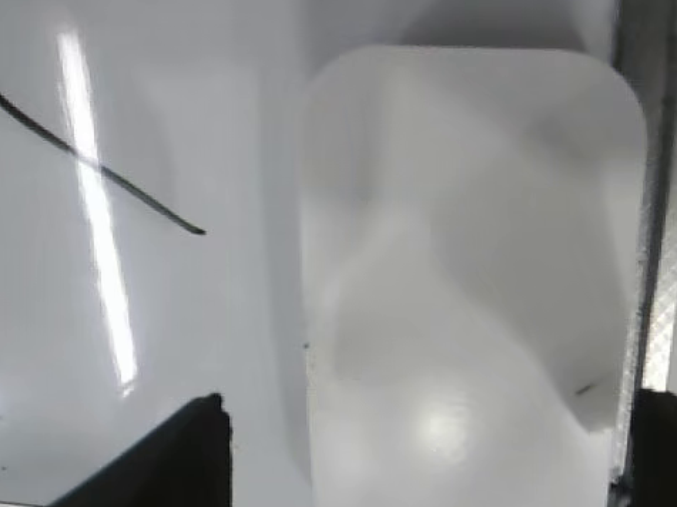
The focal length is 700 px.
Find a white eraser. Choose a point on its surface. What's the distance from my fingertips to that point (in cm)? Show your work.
Where the fingertips would meet: at (427, 438), depth ≈ 12.1 cm
White eraser: at (466, 333), depth ≈ 13.2 cm
Ahead = object depth − fingertip depth = 13.2 − 12.1 = 1.1 cm
Right of the fingertips ≈ 0.7 cm
Down from the fingertips ≈ -1.7 cm
Total distance = √(ahead² + right² + down²) = √(1.1² + 0.7² + (-1.7)²) = 2.1 cm
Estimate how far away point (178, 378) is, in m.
0.183
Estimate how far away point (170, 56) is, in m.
0.152
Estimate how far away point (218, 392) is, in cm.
18.3
